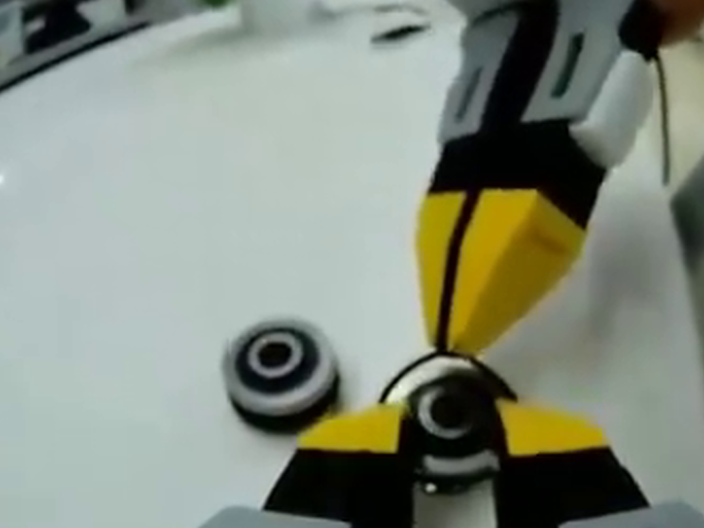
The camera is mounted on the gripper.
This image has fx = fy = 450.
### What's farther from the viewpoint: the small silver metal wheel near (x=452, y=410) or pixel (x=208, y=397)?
pixel (x=208, y=397)

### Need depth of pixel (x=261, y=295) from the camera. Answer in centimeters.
approximately 21.2 cm

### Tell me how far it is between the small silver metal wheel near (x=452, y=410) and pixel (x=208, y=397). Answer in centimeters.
approximately 9.6 cm

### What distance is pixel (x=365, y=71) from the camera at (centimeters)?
approximately 47.6 cm

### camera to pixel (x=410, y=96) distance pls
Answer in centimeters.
approximately 40.1 cm

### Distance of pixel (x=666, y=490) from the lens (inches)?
approximately 4.3 in

